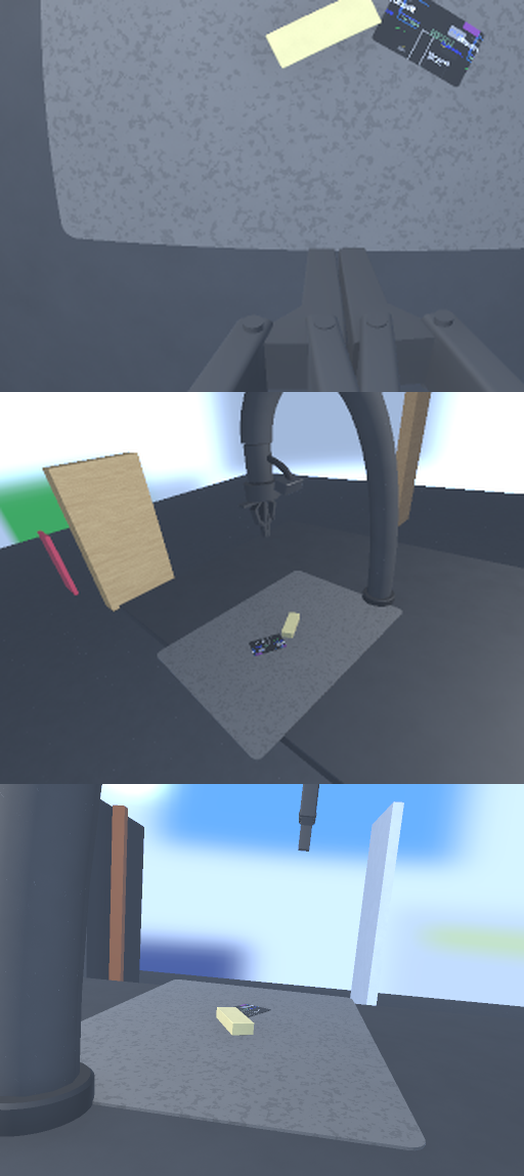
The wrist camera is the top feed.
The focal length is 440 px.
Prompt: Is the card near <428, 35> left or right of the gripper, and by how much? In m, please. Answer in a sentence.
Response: Relative to the jaws, the side-to-side position of the card near <428, 35> is 0.095 m to the right.

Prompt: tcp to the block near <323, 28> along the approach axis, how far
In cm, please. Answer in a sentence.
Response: The block near <323, 28> lies ahead of the gripper tips, along the gripper axis, by 22.9 cm.

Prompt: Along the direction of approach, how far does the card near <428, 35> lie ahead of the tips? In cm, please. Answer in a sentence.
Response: The along-axis distance from the fingertips to the card near <428, 35> works out to 24.5 cm.

